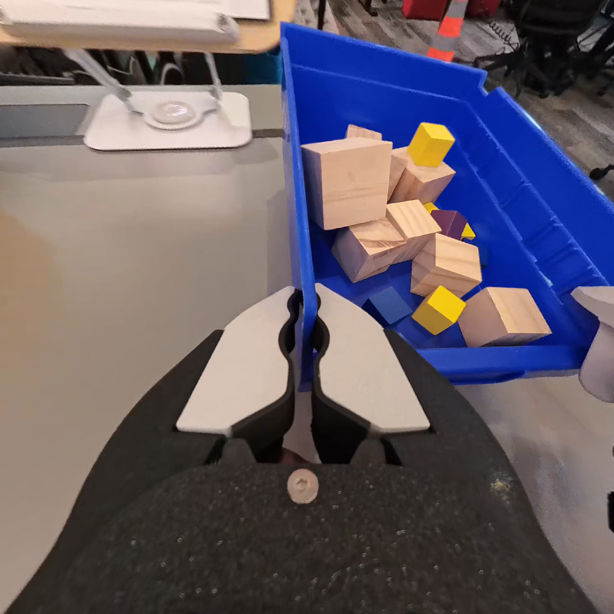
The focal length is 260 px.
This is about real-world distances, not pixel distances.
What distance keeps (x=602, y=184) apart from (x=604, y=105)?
126.7 cm

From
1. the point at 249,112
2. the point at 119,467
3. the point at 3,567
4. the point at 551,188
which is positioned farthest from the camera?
the point at 249,112

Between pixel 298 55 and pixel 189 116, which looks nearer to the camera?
pixel 298 55

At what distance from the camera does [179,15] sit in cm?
24.4

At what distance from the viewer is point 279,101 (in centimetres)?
45.3

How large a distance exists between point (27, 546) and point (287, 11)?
1.610 feet

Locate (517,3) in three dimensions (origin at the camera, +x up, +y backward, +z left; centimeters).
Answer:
(208.8, -177.5, -144.9)

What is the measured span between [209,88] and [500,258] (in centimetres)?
54.0

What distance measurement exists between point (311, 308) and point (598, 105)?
3553 mm

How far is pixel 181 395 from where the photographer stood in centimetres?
7.1

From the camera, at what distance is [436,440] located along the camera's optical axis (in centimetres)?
6.0

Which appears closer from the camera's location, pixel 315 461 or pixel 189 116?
pixel 315 461

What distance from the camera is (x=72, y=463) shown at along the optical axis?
17.8 cm

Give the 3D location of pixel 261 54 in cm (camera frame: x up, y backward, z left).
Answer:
(156.8, -160.0, 28.5)

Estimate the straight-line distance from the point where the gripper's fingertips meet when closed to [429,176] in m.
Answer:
0.184

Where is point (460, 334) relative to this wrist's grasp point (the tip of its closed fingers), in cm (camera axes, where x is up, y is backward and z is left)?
(-3.3, -7.6, -13.1)

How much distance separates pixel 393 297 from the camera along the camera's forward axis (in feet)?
0.644

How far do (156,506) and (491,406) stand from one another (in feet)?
0.824

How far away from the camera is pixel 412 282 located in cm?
23.3

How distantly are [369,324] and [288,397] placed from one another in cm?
4.3

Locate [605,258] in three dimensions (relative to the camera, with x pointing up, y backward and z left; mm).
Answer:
(32, -168, -194)

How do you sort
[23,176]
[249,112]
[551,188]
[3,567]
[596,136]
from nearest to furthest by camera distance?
[3,567] → [551,188] → [23,176] → [249,112] → [596,136]

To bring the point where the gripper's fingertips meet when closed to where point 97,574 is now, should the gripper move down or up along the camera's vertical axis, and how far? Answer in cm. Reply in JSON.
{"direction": "down", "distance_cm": 5.0}

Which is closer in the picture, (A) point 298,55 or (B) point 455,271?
(B) point 455,271

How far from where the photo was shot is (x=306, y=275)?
0.111m

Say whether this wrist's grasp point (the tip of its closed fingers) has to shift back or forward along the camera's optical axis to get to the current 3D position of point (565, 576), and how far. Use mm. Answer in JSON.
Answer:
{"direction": "back", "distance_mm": 101}

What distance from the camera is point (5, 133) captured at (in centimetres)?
35.9
